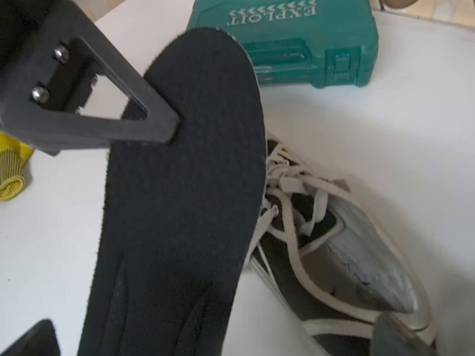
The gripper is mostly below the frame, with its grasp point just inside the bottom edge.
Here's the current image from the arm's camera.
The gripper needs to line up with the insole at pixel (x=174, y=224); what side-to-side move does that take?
Left by 16 mm.
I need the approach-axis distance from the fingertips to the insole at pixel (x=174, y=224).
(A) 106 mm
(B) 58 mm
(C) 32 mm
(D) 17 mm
(B) 58 mm
